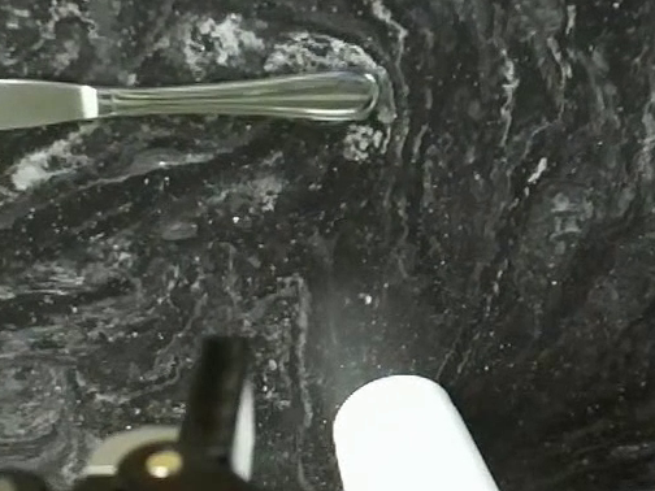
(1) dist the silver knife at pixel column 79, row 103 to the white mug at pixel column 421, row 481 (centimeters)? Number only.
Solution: 21.7
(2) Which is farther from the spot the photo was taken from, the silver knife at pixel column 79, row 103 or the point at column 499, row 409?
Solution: point at column 499, row 409
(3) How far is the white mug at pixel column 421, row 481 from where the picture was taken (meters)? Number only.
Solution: 0.421
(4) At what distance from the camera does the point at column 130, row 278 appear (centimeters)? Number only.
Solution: 42.1
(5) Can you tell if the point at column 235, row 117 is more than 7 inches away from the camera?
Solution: Yes
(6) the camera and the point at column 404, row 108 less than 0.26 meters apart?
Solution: No
